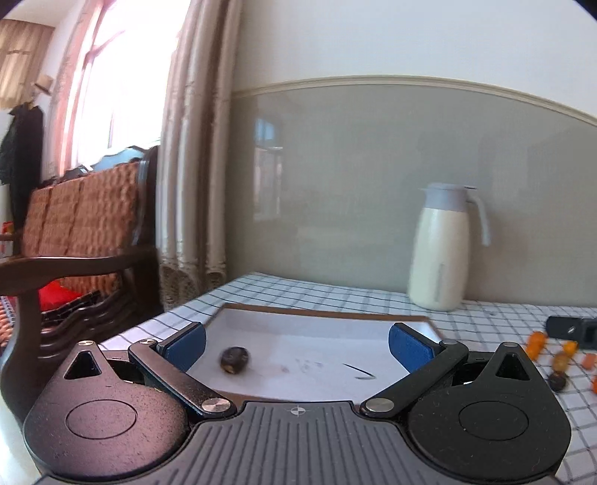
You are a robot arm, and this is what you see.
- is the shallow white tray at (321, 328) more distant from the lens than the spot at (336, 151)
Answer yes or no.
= No
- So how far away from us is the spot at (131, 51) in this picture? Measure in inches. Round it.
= 41
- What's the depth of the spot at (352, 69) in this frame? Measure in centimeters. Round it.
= 64
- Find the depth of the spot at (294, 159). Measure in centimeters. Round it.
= 74
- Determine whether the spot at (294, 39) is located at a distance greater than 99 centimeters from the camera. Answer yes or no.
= No
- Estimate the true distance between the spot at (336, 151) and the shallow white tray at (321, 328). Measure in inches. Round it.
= 19
